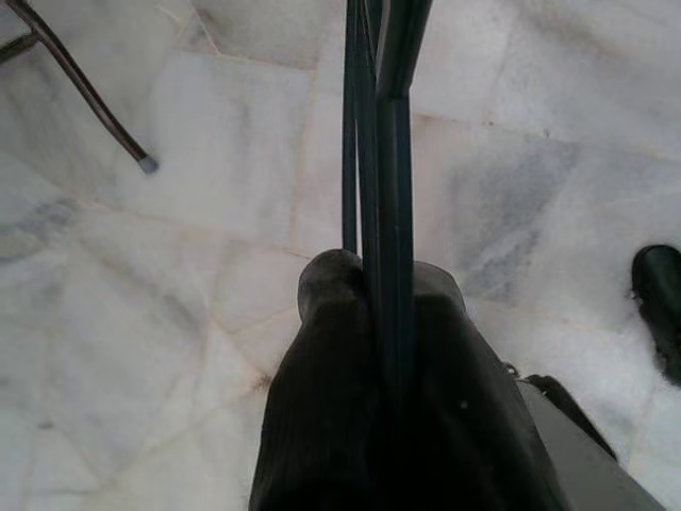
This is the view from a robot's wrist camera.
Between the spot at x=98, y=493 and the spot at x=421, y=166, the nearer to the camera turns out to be the spot at x=421, y=166.
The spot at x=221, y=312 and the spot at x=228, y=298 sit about 27 millimeters from each other.
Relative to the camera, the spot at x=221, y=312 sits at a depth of 722 millimeters.
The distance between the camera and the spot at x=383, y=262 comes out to 63 millimeters.
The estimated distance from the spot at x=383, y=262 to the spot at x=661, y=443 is 755 millimeters.
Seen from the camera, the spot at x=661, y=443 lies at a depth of 610 millimeters.
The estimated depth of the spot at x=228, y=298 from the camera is 718 millimeters.
